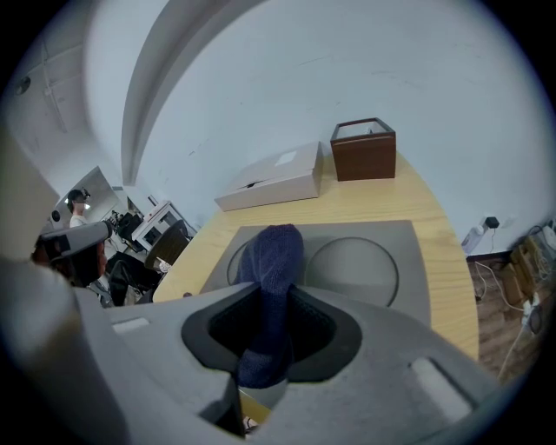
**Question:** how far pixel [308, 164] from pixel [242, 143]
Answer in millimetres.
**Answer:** ~373 millimetres.

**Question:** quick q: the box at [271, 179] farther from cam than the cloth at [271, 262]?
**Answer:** Yes.

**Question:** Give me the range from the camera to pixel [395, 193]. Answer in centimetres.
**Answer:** ~18.6 centimetres.

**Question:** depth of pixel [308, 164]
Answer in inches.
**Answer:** ~10.5 inches.

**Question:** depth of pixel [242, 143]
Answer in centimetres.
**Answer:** ~50.0 centimetres.

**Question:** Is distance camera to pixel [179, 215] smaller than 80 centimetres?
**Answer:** No.

